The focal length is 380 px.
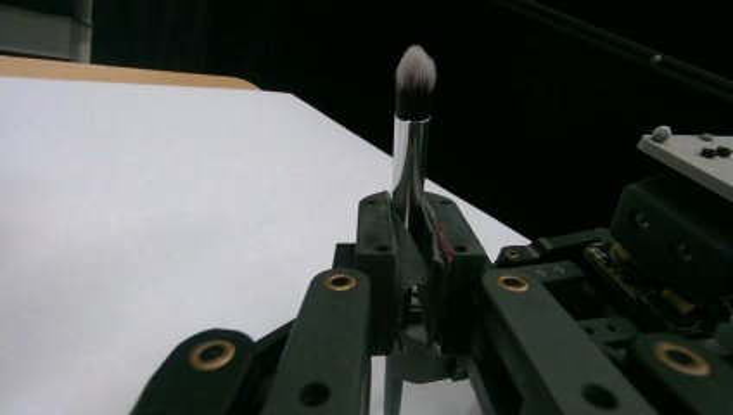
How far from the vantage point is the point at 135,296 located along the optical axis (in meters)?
0.186

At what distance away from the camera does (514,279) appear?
0.074 metres

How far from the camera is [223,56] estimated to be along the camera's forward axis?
1373mm

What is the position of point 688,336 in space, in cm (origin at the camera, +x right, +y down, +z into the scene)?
(11.6, 4.6, 13.3)

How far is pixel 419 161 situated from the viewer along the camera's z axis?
99 millimetres

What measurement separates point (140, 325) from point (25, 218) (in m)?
0.093

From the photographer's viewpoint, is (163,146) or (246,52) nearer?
(163,146)

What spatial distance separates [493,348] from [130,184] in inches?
10.46

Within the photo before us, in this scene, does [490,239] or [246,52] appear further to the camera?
[246,52]

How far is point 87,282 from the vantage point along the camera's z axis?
0.181 metres

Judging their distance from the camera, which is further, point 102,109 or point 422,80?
point 102,109

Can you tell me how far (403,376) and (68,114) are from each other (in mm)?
328

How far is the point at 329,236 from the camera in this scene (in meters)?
0.306

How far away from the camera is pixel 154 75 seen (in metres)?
0.490

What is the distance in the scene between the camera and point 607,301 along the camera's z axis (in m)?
0.150

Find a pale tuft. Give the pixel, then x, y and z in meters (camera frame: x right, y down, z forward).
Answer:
(415,73), at (0.012, -0.032, 0.089)

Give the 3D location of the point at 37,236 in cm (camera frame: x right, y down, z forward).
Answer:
(-16.9, 1.5, 19.1)

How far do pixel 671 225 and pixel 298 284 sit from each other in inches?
7.61
